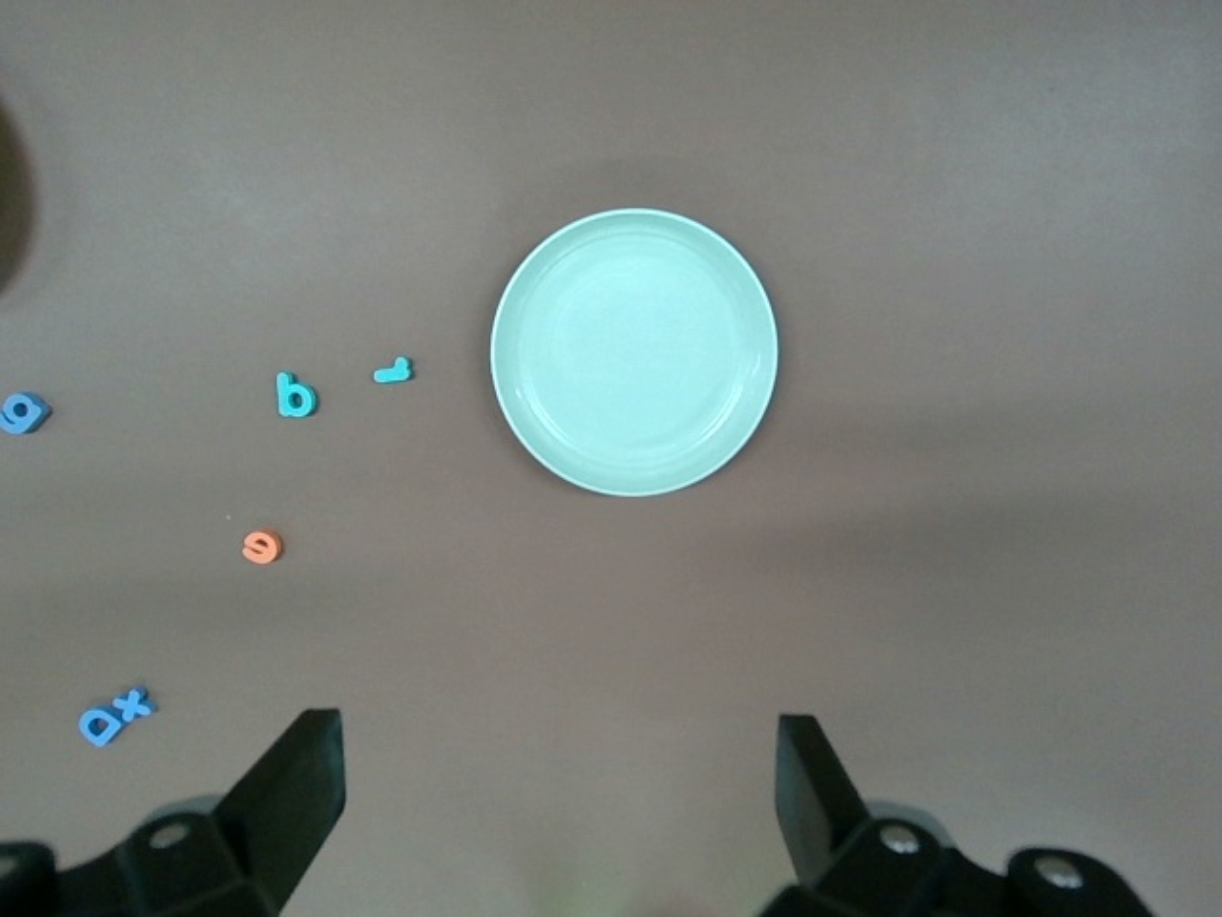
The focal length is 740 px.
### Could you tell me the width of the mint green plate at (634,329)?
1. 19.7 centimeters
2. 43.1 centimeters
1

